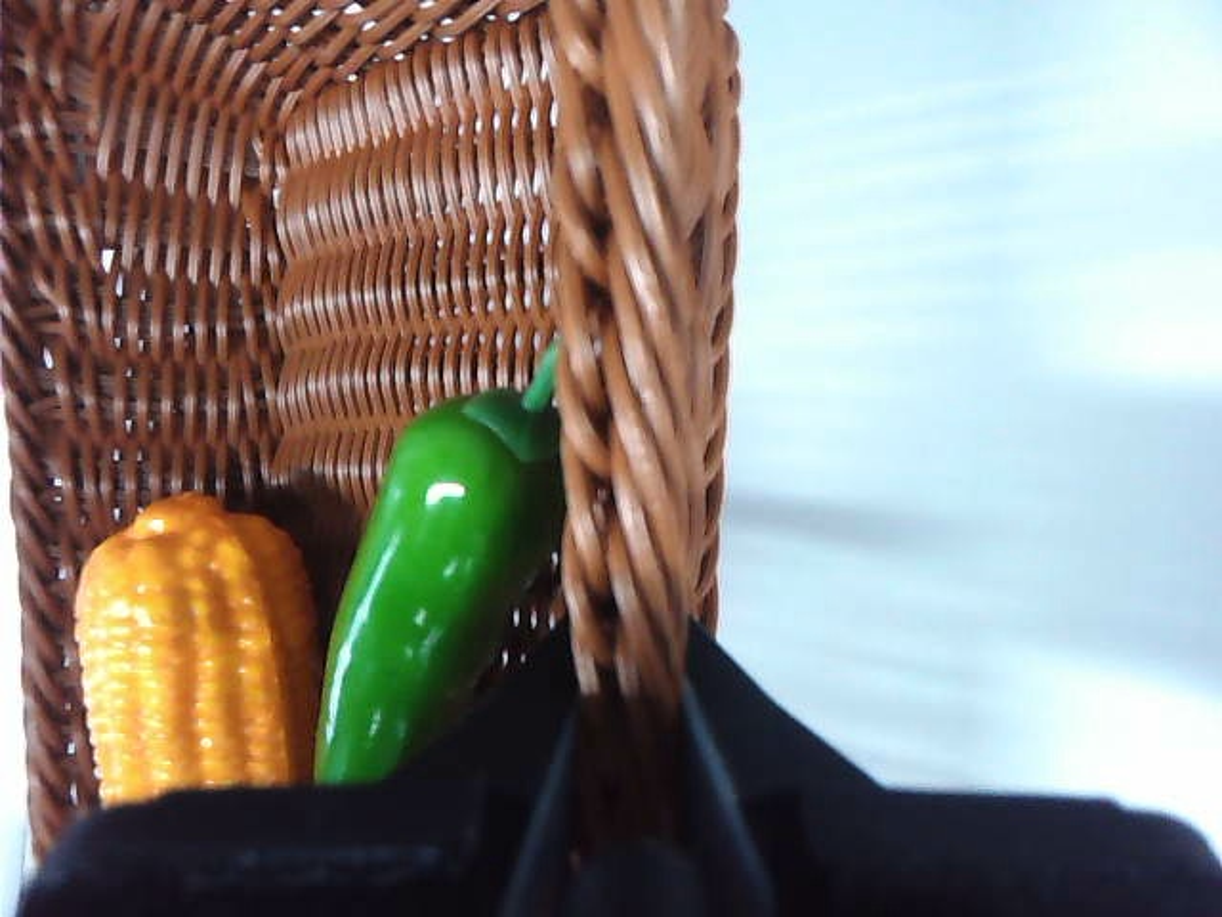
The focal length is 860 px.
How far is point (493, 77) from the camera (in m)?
0.19
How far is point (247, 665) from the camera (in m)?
0.19
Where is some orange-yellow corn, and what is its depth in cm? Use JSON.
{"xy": [193, 652], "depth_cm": 18.7}
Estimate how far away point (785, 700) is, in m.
0.26
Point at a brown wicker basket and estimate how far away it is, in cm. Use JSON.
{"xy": [403, 251], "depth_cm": 20.5}
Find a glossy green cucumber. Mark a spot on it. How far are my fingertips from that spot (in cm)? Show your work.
Where the fingertips would meet: pixel (625, 622), depth ~ 13.4 cm
Glossy green cucumber: pixel (430, 595), depth ~ 13.9 cm
Ahead = object depth - fingertip depth = 13.9 - 13.4 = 0.5 cm
Right of the fingertips ~ -3.1 cm
Down from the fingertips ~ -0.4 cm
Total distance = sqrt(ahead**2 + right**2 + down**2) = sqrt(0.5**2 + (-3.1)**2 + (-0.4)**2) = 3.2 cm
